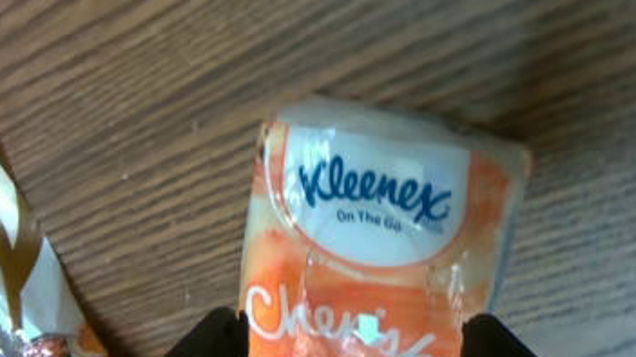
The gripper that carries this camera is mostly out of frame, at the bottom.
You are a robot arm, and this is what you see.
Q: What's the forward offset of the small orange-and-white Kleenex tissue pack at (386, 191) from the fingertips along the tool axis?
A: 22 mm
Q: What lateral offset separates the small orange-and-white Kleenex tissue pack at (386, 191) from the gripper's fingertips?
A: right: 5 mm
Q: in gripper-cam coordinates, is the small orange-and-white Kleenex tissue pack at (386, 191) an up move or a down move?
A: up
